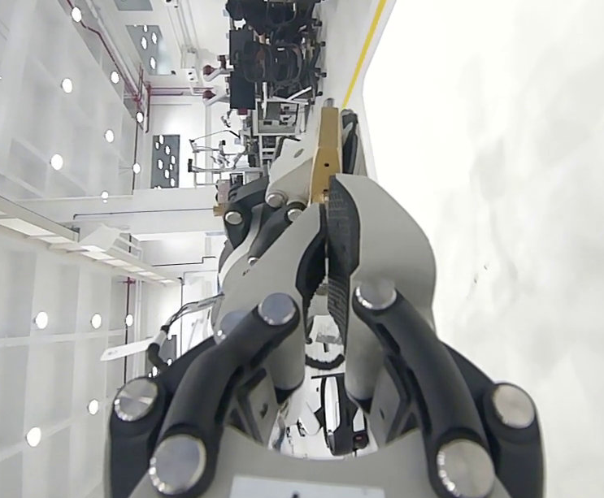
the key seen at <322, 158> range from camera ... 146 millimeters
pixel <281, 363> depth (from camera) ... 88 millimeters
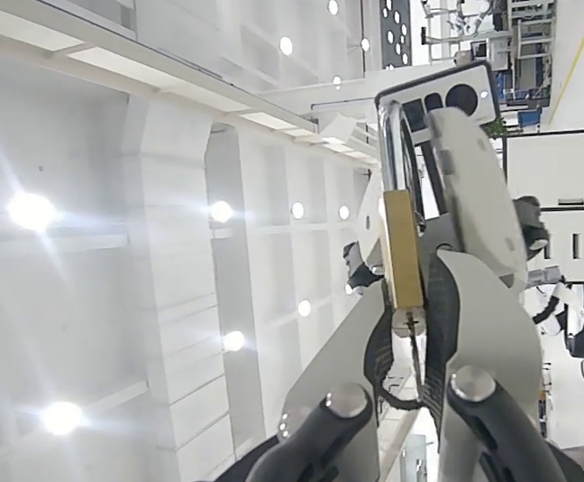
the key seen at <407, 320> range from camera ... 114 millimeters
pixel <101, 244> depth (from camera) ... 3687 millimeters
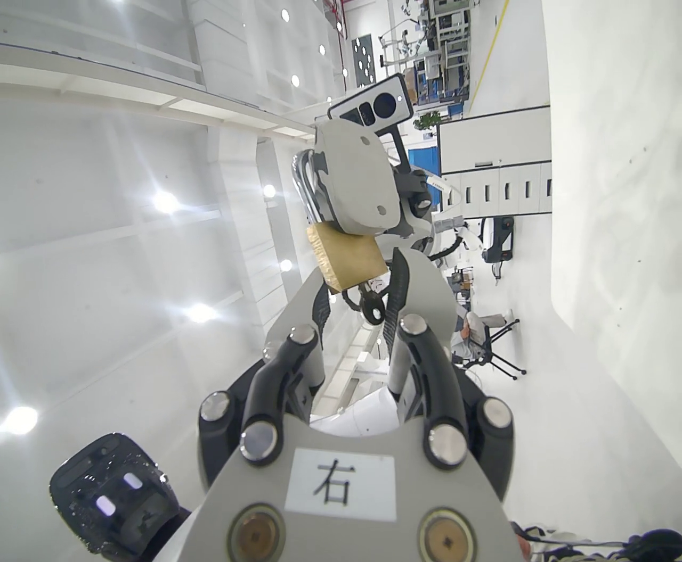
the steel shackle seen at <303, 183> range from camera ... 116 millimeters
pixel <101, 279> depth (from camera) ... 2433 millimeters
